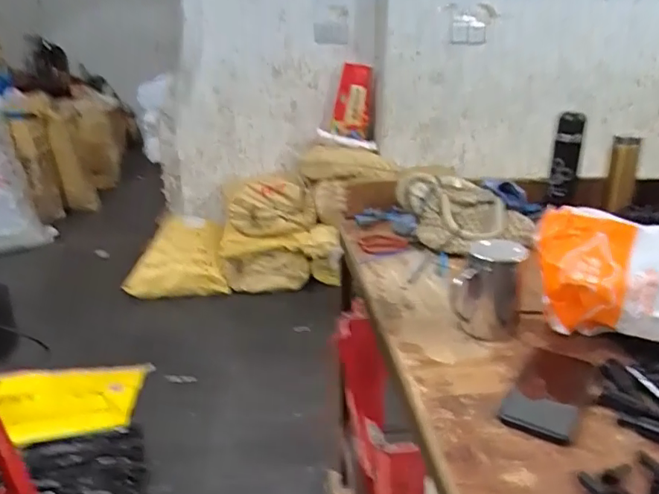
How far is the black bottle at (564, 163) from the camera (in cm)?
115.5
